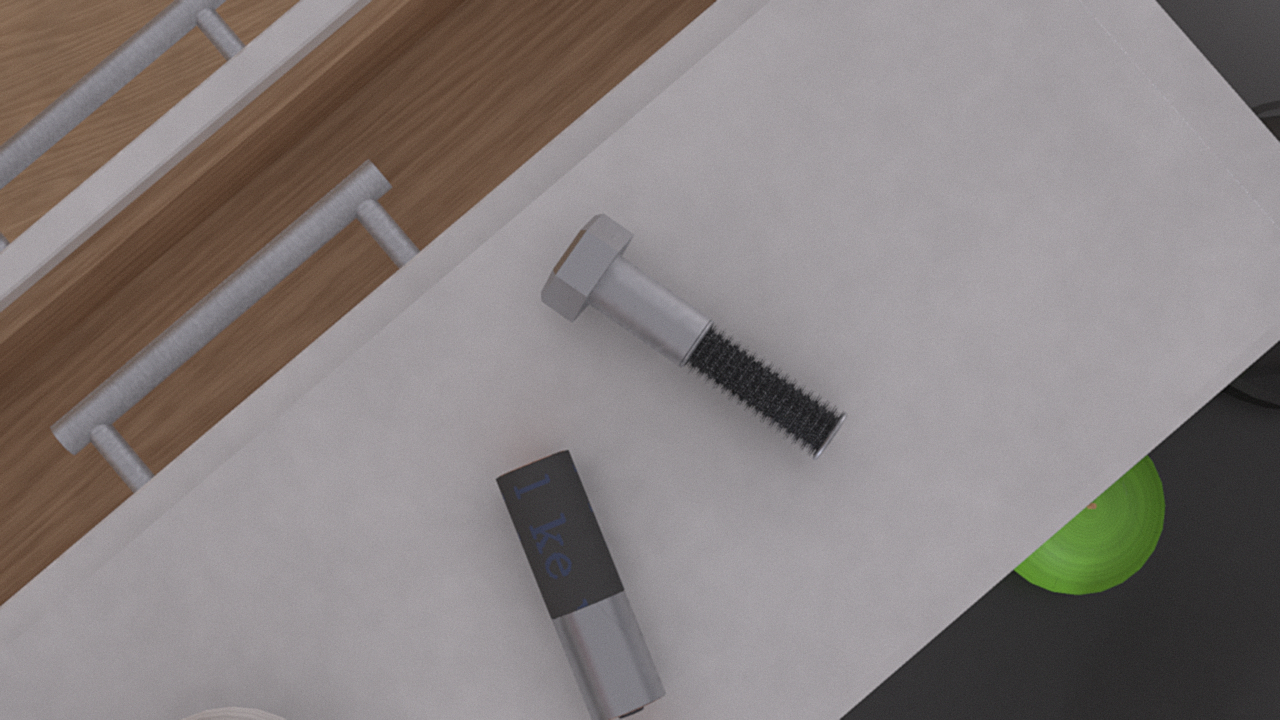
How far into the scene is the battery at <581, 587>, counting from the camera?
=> roughly 65.5cm
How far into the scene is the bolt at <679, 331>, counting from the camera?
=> roughly 65.9cm
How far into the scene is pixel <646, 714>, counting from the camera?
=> roughly 67.3cm
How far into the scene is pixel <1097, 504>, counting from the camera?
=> roughly 107.5cm
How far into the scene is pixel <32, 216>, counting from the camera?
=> roughly 198.6cm
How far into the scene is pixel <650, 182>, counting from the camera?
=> roughly 68.2cm
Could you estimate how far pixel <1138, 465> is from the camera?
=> roughly 108.7cm
